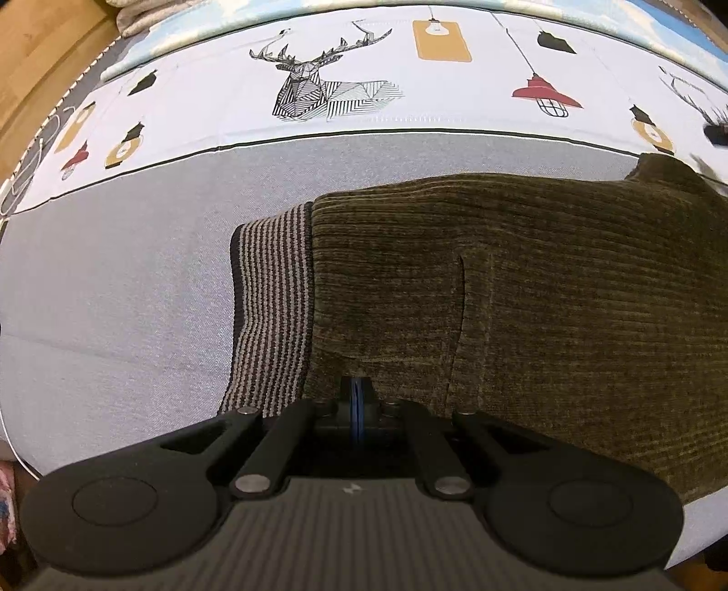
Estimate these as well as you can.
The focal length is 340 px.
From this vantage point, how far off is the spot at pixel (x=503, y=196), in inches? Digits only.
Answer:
6.7
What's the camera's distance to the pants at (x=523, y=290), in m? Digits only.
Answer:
0.162
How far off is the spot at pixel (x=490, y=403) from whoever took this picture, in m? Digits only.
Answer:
0.150
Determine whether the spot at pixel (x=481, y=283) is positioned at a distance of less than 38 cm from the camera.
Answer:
yes
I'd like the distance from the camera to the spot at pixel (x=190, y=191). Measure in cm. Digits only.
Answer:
26.4
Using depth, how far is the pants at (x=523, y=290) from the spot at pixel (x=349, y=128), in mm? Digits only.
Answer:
197
